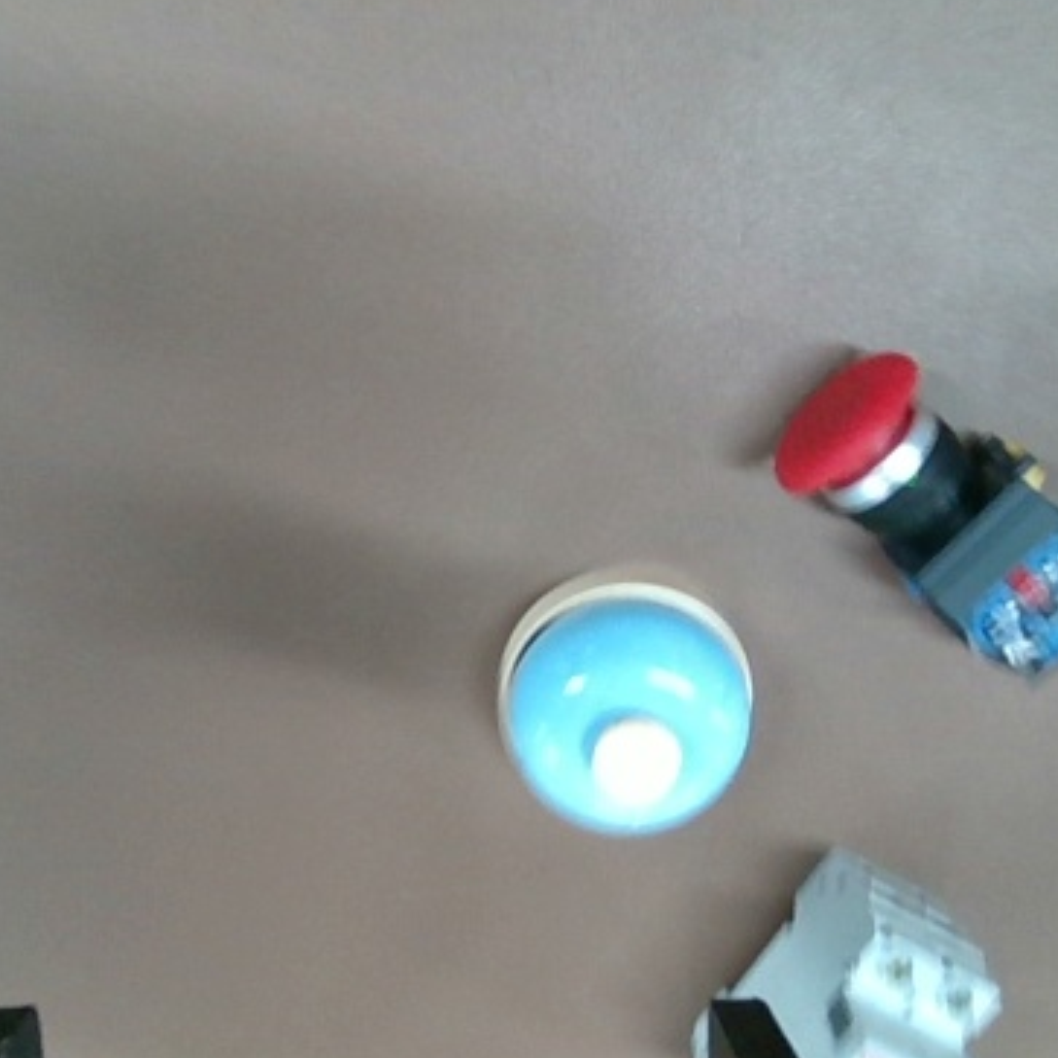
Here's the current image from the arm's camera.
est. distance the bell @ column 625, row 700 to the white breaker @ column 870, row 1027 (centimetres) = 9.8
the bell aperture needed (centimetres) = 5.9
